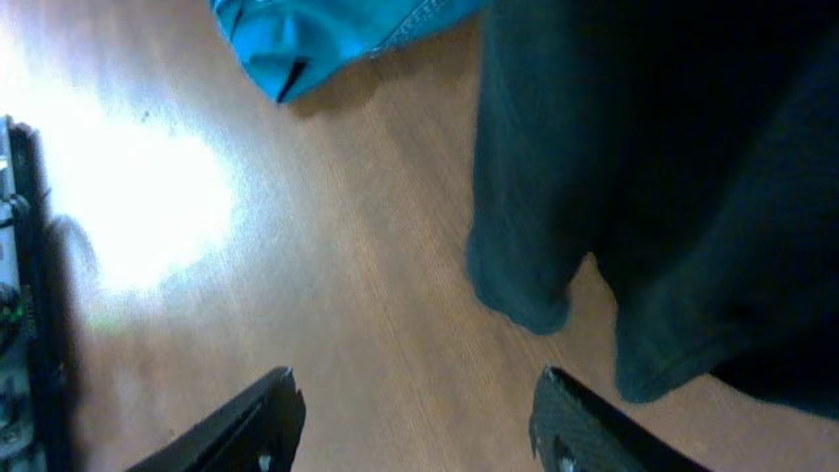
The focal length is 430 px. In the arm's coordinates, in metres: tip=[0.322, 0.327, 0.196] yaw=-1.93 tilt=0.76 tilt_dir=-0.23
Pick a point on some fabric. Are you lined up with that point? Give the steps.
Fabric: at (298, 38)
Where the gripper would land if it went straight down: (451, 382)
Gap right in the image ≈ -0.114 m
Gap up in the image ≈ 0.253 m
Image right, in the arm's axes = (cos(yaw), sin(yaw)) = (cos(-1.93), sin(-1.93)) = (-0.352, -0.936)
Image up, in the arm's axes = (-sin(yaw), cos(yaw)) = (0.936, -0.352)
Move = gap right · image right + gap up · image up = -0.114 · (-0.352, -0.936) + 0.253 · (0.936, -0.352) = (0.277, 0.018) m
Goal = tip + move = (0.322, 0.327) + (0.277, 0.018) = (0.599, 0.345) m
Length of the move = √(0.277² + 0.018²) = 0.278 m
Lined up (within 0.02 m)? 0.278 ≥ 0.02, so no
